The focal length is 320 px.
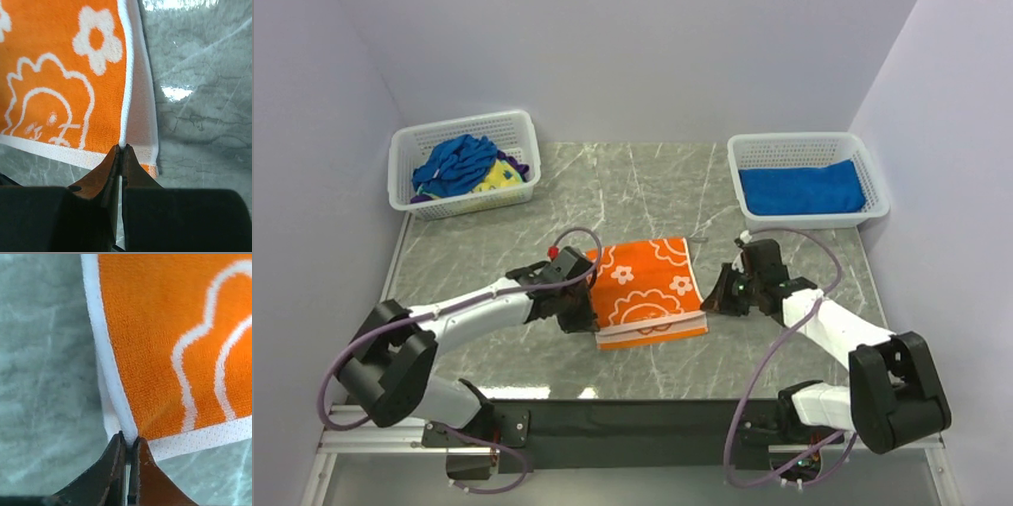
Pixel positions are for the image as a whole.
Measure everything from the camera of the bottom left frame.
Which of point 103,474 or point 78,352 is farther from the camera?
point 78,352

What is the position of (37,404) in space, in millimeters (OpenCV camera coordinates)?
(-43, 12, 158)

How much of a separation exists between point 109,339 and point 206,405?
0.207 ft

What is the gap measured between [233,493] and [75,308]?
0.214 meters

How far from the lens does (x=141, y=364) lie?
15.0 cm

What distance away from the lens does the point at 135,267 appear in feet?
0.445

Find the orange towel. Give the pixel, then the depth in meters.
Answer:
[237, 313], 0.159 meters

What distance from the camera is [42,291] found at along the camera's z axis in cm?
13.3

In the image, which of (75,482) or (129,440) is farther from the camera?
(129,440)

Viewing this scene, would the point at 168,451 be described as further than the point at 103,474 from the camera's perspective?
Yes

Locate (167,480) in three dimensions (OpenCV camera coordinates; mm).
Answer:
(12, 29, 90)

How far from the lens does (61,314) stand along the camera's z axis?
140 mm

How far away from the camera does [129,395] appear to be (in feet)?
0.494

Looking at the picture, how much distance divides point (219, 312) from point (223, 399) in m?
0.045

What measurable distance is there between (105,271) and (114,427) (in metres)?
0.082

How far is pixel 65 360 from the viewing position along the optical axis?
0.151m

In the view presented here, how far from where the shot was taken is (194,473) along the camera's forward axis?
0.759 feet

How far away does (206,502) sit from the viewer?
0.848 ft
